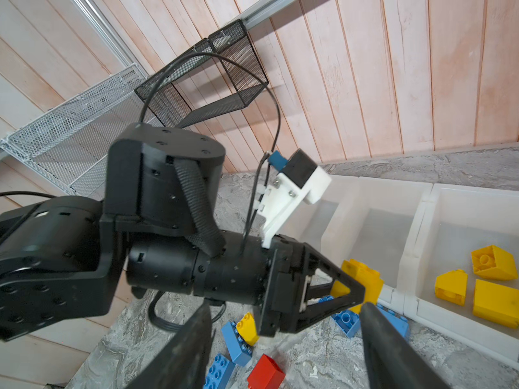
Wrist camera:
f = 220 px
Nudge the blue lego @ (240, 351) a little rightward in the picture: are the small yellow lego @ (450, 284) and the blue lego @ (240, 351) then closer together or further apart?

Closer together.

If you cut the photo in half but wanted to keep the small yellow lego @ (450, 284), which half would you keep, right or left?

Right.

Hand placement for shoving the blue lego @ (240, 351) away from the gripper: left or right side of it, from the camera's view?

Right.

